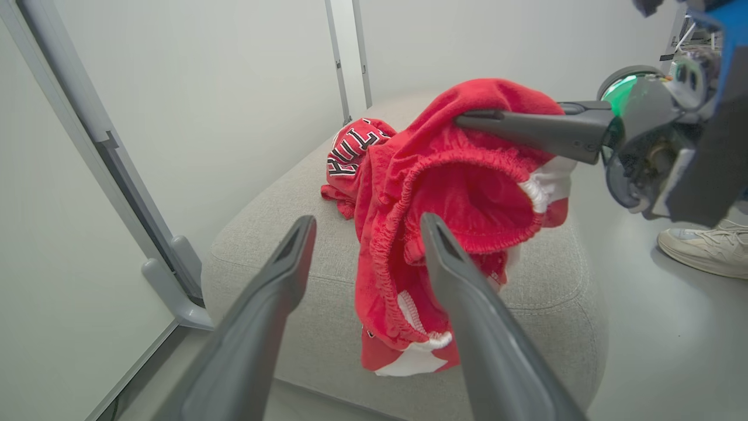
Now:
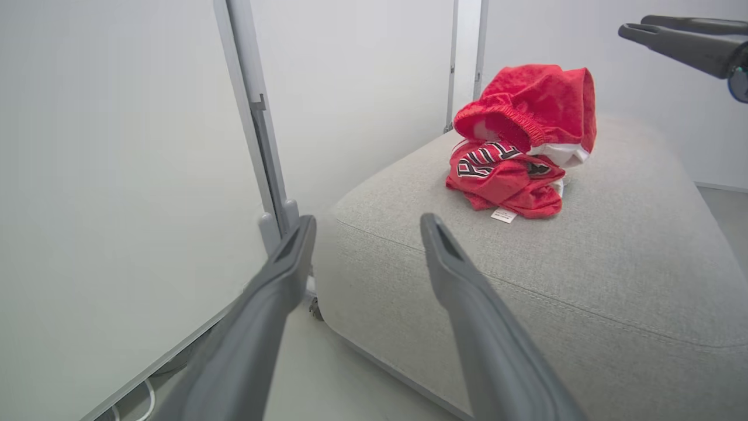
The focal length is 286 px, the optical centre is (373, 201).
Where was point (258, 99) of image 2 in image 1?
[105, 137]
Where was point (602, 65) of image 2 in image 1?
[468, 46]
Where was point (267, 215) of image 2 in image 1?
[152, 261]
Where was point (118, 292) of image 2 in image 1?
out of view
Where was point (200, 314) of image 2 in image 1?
[94, 391]
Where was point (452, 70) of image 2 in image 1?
[338, 65]
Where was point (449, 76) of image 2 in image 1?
[336, 71]
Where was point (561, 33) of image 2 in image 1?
[429, 20]
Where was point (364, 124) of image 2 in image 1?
[250, 136]
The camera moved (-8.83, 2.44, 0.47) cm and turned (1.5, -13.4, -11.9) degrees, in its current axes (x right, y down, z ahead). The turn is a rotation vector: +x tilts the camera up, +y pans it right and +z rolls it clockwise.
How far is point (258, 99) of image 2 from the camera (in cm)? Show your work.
Match in image 1: (105, 137)
Lens distortion: too large to triangulate
Depth by eye ≈ 60.2 cm
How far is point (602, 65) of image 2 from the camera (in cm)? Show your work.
Match in image 1: (468, 46)
Lens distortion: too large to triangulate
Depth by eye ≈ 102.1 cm
